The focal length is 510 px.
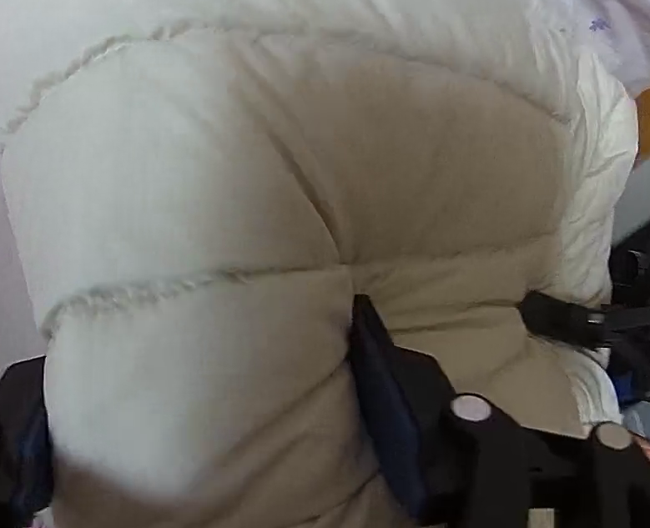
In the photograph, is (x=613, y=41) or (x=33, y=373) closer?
(x=33, y=373)

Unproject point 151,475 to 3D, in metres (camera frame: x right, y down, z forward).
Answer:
(-0.026, 0.036, 0.076)

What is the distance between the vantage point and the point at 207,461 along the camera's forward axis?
0.255 feet

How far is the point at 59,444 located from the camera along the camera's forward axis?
0.258 ft

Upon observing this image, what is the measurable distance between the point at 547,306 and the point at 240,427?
0.159 meters

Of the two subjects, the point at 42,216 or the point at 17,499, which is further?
the point at 42,216

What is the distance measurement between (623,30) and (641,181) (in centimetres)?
169.1

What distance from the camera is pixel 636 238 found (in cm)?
25.5

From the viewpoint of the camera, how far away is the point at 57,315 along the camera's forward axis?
86 millimetres

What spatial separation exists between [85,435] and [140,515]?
0.66 inches

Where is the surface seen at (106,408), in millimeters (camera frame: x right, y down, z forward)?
(-35, 25, 78)

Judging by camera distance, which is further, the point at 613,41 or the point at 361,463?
the point at 613,41

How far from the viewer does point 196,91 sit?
91mm

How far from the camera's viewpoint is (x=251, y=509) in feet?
0.264

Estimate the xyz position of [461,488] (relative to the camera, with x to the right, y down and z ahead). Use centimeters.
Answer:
(2.3, 3.6, 7.5)

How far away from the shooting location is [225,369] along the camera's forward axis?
8.2 cm

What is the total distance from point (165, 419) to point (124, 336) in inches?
0.62

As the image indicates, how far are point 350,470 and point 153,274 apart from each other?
0.170 ft

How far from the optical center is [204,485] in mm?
77

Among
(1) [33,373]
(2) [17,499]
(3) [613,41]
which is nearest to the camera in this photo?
(2) [17,499]

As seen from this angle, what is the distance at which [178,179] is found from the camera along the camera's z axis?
0.290ft

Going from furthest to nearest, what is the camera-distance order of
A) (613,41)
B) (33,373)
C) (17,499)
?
(613,41)
(33,373)
(17,499)

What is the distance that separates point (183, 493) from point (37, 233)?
0.058 meters
